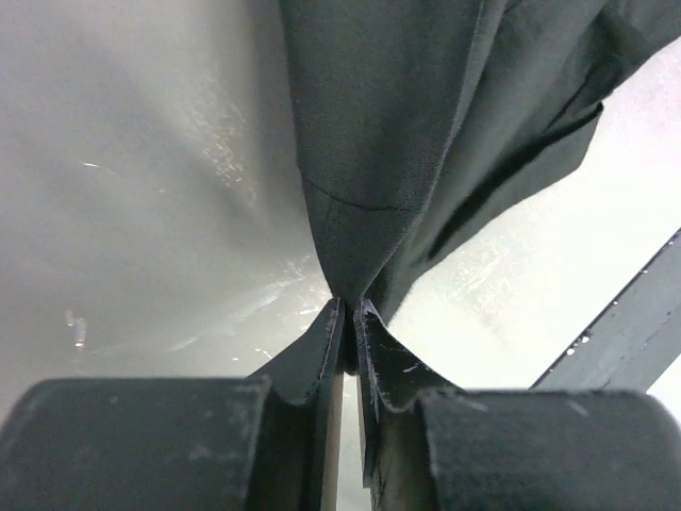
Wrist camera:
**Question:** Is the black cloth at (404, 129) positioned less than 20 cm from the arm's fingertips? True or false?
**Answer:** true

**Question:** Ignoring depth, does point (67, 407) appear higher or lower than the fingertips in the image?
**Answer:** lower

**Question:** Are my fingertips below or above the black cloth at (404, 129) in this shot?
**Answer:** below

